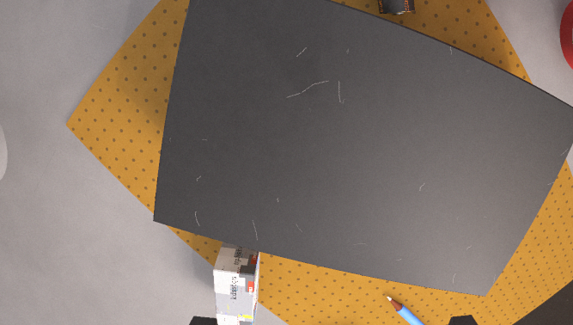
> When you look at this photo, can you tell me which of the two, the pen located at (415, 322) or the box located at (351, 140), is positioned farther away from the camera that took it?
the pen
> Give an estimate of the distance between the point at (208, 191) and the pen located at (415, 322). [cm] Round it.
23 centimetres
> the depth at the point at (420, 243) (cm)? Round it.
17 centimetres
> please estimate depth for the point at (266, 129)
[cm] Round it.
15 centimetres
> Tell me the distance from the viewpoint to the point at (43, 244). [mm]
283 millimetres
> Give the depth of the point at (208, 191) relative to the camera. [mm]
160 millimetres
